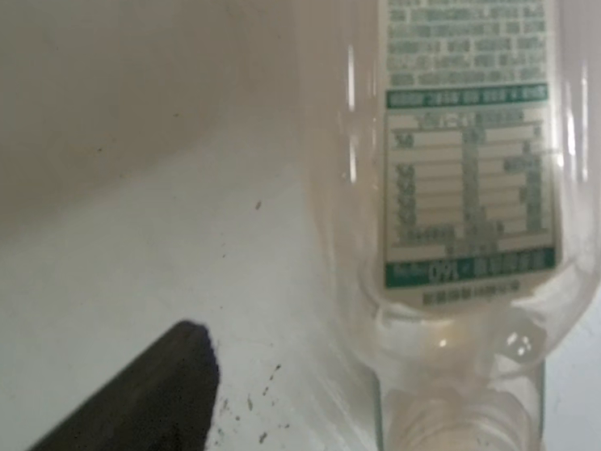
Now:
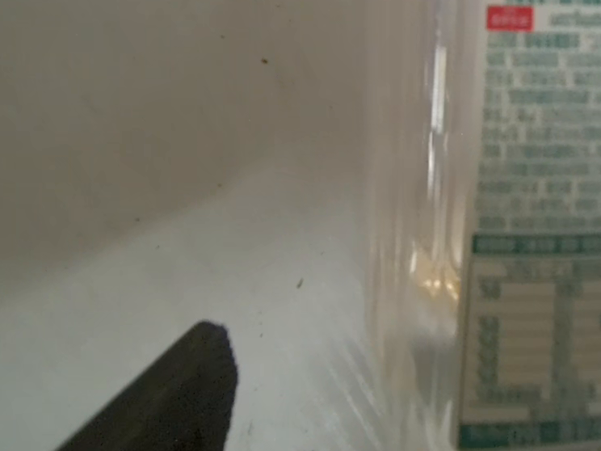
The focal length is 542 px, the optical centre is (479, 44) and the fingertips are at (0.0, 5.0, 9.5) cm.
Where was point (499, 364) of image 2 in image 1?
[416, 207]
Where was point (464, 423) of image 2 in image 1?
[389, 262]
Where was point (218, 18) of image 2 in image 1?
out of view
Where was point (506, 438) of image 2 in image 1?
[426, 274]
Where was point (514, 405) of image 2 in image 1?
[432, 243]
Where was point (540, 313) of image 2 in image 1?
[450, 159]
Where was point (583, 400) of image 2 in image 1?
[493, 237]
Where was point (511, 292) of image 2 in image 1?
[423, 141]
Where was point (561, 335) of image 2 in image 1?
[469, 179]
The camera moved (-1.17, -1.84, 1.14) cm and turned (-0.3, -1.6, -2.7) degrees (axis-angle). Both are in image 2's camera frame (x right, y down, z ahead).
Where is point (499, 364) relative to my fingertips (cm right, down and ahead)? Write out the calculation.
Same point in image 1: (416, 207)
Lens distortion: small
Without the rotation = (416, 207) rotated by (0.3, 1.6, 2.7) degrees = (424, 201)
Shift in y = 201 - 364 = -163 px
Pixels from centre = 201 - 44 = 157 px
Depth = (focal length * move down - pixels from centre * move ahead) / shift = (542 * (-1.84) - 157 * 1.14) / (-163) = (-997.28 - 178.98) / (-163) = -1176.26 / (-163) = 7.2 cm
Right of the camera ≈ 0.3 cm
Down from the camera ≈ 4.0 cm
Offset = (right, down, depth) - fingertips = (0.3, 4.0, 7.2) - (0.0, 5.0, 9.5) = (0.3, -1.0, -2.3) cm
Would closing now pinch that exact spot? no
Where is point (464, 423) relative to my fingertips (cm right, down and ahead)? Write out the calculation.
Same point in image 1: (389, 262)
Lens distortion: small
Without the rotation = (389, 262) rotated by (0.3, 1.6, 2.7) degrees = (395, 254)
Shift in y = 254 - 423 = -169 px
Pixels from centre = 254 - 44 = 210 px
Depth = (focal length * move down - pixels from centre * move ahead) / shift = (542 * (-1.84) - 210 * 1.14) / (-169) = (-997.28 - 239.4) / (-169) = -1236.68 / (-169) = 7.3 cm
Right of the camera ≈ -0.2 cm
Down from the camera ≈ 4.8 cm
Offset = (right, down, depth) - fingertips = (-0.2, 4.8, 7.3) - (0.0, 5.0, 9.5) = (-0.2, -0.2, -2.2) cm
Would closing now pinch that exact spot? maybe
